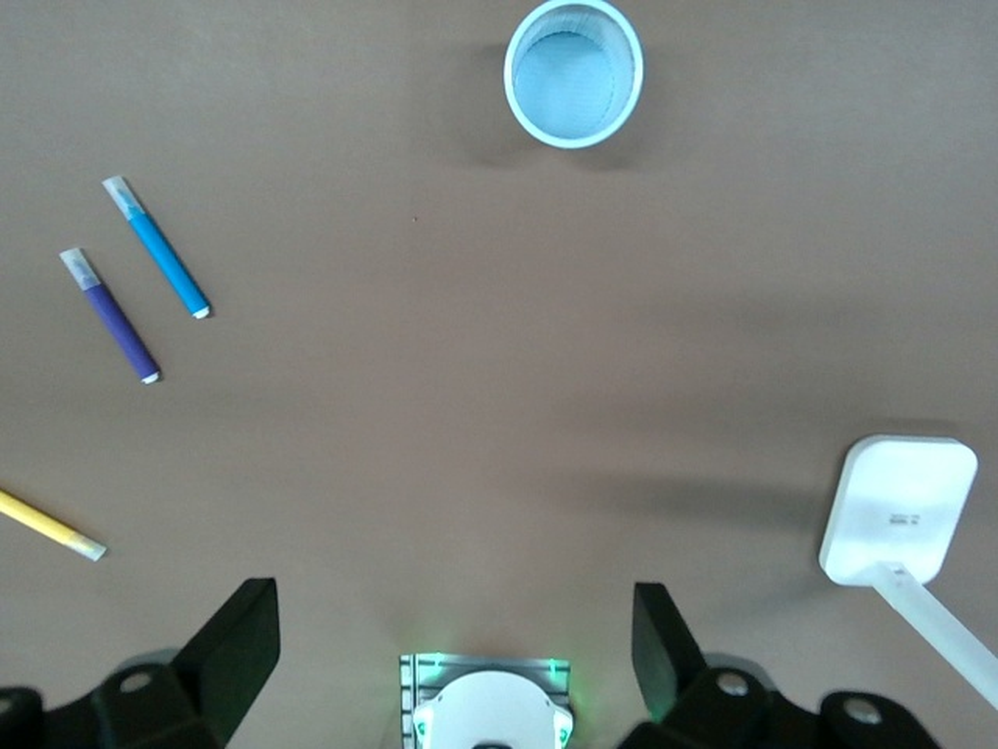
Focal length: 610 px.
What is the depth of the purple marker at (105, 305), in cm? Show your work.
Actual span ≈ 13.4 cm
Edge pixels: (68, 249), (155, 381)
Span in the image = √((155 - 68)² + (381 - 249)²) = 158 px
Distance = focal length · actual span / span in the image = 610 · 13.4 / 158 = 51.7 cm
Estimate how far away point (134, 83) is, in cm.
48.3
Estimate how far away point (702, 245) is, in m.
0.520
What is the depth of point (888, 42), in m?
0.463
